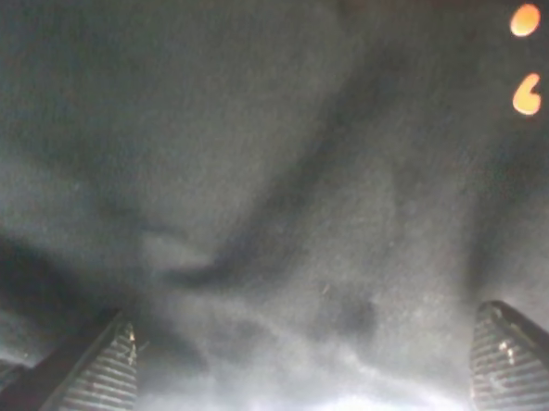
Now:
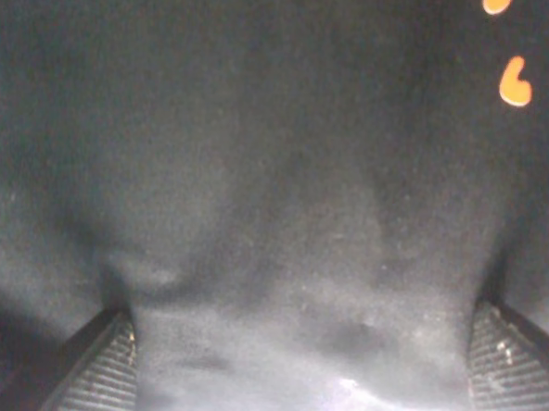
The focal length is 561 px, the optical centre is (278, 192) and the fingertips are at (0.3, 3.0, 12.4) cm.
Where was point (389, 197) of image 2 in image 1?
[405, 183]
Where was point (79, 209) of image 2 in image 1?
[133, 197]
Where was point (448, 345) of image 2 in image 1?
[444, 326]
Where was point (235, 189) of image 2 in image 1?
[270, 180]
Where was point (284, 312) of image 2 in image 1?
[306, 295]
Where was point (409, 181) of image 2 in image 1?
[422, 171]
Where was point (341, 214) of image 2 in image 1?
[363, 198]
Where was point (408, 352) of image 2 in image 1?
[408, 330]
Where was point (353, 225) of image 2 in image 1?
[373, 208]
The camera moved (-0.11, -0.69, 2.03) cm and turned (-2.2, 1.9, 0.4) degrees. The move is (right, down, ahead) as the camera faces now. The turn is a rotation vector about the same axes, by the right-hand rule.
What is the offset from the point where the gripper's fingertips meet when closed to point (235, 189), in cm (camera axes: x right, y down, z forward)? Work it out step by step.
Same point in image 1: (270, 180)
Lens distortion: small
Corrected for the turn = (270, 180) rotated by (2.2, -1.9, -0.4) degrees = (251, 159)
Parallax in y = 159 - 189 = -30 px
Pixels from centre = 159 - 192 = -33 px
Depth = (focal length × move down - pixels from centre × move ahead) / parallax = (561 × (-0.69) - (-33) × 2.03) / (-30) = (-387.09 - (-66.99)) / (-30) = -320.1 / (-30) = 10.7 cm
Right of the camera = (x - centre x) × depth / focal length = (235 - 278) × 10.7 / 561 = -0.8 cm
Down from the camera = (y - centre y) × depth / focal length = (189 - 192) × 10.7 / 561 = -0.1 cm
From the fingertips = (right, down, depth) - fingertips = (-0.8, -0.1, 10.7) - (0.3, 3.0, 12.4) = (-1.1, -3.1, -1.7) cm
Between the fingers? no
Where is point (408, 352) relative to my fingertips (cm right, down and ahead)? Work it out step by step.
Same point in image 1: (408, 330)
Lens distortion: small
Corrected for the turn = (408, 330) rotated by (2.2, -1.9, -0.4) degrees = (388, 306)
Parallax in y = 306 - 352 = -46 px
Pixels from centre = 306 - 192 = 114 px
Depth = (focal length × move down - pixels from centre × move ahead) / parallax = (561 × (-0.69) - 114 × 2.03) / (-46) = (-387.09 - 231.42) / (-46) = -618.51 / (-46) = 13.4 cm
Right of the camera = (x - centre x) × depth / focal length = (408 - 278) × 13.4 / 561 = 3.1 cm
Down from the camera = (y - centre y) × depth / focal length = (352 - 192) × 13.4 / 561 = 3.8 cm
From the fingertips = (right, down, depth) - fingertips = (3.1, 3.8, 13.4) - (0.3, 3.0, 12.4) = (2.8, 0.8, 1.0) cm
Between the fingers? maybe
